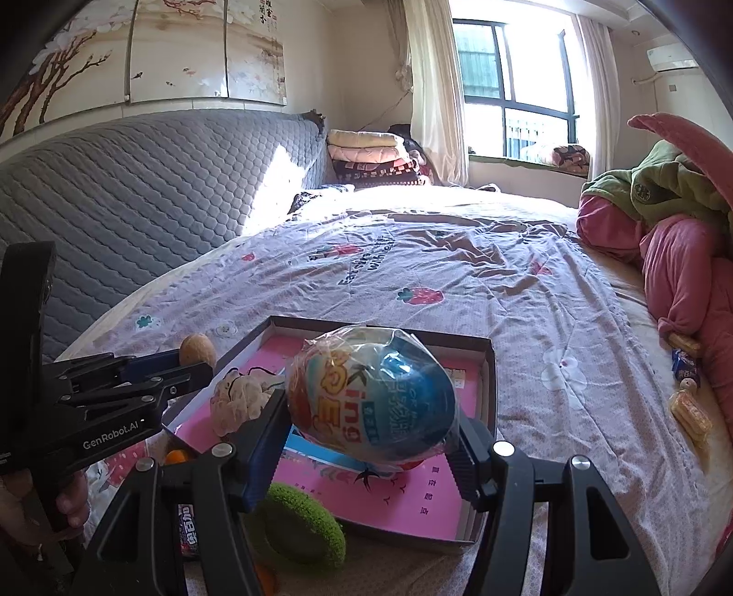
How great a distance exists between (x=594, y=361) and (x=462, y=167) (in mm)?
2439

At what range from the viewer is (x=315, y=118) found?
1532 millimetres

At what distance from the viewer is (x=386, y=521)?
16.5 centimetres

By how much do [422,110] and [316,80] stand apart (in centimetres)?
96.9

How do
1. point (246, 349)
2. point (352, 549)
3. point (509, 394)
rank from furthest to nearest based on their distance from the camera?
point (246, 349) → point (509, 394) → point (352, 549)

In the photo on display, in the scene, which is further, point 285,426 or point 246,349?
point 246,349

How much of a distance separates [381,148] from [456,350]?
175.7 cm

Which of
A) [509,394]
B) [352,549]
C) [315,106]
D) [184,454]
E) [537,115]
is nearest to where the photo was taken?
[352,549]

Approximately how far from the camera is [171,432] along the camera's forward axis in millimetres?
210

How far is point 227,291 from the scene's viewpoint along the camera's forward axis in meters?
0.522

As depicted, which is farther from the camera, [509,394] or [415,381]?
[509,394]

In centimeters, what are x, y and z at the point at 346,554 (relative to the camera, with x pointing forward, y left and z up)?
(14.8, 1.2, -16.5)

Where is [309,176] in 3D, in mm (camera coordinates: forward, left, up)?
(1437, 313, 826)

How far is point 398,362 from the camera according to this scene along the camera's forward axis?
9.0 centimetres

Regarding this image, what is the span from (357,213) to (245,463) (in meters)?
0.949

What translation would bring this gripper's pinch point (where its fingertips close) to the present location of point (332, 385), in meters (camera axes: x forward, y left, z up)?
(-0.041, 0.011, 0.016)

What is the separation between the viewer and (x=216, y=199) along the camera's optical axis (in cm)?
87.0

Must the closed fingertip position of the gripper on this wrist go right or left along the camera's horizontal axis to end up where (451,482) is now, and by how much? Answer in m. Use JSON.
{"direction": "right", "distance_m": 0.067}

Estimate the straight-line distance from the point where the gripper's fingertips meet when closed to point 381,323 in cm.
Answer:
28.1

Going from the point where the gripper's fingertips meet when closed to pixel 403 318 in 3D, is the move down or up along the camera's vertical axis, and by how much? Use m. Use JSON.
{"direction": "up", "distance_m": 0.040}

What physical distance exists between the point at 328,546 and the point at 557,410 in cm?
24.5

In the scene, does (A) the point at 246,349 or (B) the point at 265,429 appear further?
(A) the point at 246,349

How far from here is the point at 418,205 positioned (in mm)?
1019

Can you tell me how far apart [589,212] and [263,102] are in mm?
1762

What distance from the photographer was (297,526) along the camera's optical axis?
0.449 ft

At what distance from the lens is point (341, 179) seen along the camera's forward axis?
1791 millimetres

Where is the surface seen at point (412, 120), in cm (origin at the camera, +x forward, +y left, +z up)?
(207.2, -44.5, 182.9)
